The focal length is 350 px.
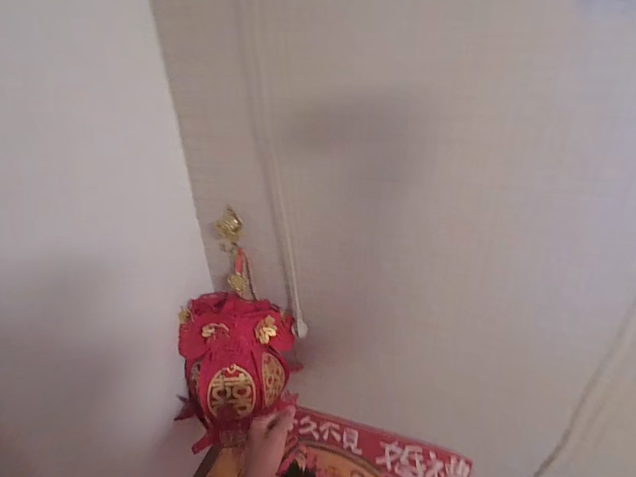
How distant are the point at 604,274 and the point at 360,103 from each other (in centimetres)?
50.7

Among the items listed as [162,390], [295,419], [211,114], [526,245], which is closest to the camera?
[526,245]

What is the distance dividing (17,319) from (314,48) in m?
0.606

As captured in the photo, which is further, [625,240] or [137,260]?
[137,260]

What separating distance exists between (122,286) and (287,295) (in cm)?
35.7

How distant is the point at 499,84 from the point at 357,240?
36.0 centimetres

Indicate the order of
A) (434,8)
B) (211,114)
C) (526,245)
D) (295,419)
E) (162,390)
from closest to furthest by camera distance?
1. (434,8)
2. (526,245)
3. (211,114)
4. (162,390)
5. (295,419)

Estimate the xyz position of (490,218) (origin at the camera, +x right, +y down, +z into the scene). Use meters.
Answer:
(0.311, -0.036, 0.631)

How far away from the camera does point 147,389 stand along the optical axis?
0.786m

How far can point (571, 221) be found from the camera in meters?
0.583

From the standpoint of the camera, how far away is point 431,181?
0.641 metres

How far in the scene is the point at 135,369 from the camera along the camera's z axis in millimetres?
760

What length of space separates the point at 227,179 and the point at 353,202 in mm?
294

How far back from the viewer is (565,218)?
58.5 cm

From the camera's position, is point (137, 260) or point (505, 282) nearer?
point (505, 282)

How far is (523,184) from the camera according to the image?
0.589 metres

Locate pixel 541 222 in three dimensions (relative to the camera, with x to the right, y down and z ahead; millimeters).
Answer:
(382, -28, 599)

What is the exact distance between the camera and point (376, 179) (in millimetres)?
668

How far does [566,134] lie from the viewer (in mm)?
544

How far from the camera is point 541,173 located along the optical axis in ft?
1.884

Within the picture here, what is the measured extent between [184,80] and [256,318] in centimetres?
51.5

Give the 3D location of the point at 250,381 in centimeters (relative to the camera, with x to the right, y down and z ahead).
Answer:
(-14.8, 31.5, 76.9)
